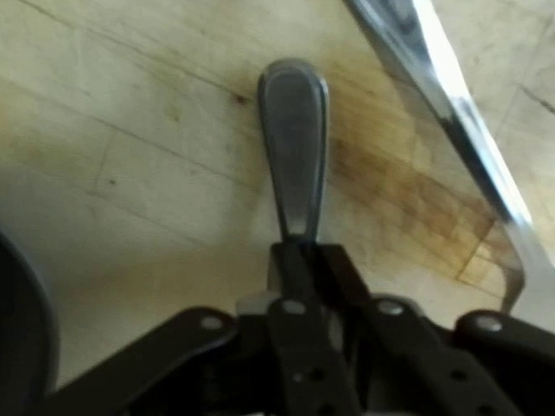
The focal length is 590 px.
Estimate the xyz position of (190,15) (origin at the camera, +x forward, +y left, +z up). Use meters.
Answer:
(0.159, 0.024, 0.052)

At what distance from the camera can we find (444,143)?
16.6 cm

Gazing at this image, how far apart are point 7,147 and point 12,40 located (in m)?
0.033

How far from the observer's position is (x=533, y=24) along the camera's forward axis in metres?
0.155

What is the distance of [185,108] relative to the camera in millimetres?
168

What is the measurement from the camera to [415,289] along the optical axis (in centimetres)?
18.0

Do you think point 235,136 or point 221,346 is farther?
point 235,136

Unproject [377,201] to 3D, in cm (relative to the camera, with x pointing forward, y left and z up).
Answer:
(17.2, -2.8, 0.2)

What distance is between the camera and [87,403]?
91mm

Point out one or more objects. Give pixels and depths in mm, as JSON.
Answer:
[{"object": "spoon", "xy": [297, 146], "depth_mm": 166}]

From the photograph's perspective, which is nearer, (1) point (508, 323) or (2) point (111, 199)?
(1) point (508, 323)

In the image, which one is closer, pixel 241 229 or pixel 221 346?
pixel 221 346

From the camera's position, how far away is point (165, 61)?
164 millimetres

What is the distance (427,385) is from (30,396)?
0.102 meters

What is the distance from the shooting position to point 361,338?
0.415 feet

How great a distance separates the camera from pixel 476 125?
163 mm

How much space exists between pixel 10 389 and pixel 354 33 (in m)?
0.129

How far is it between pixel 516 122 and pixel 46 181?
5.32 inches
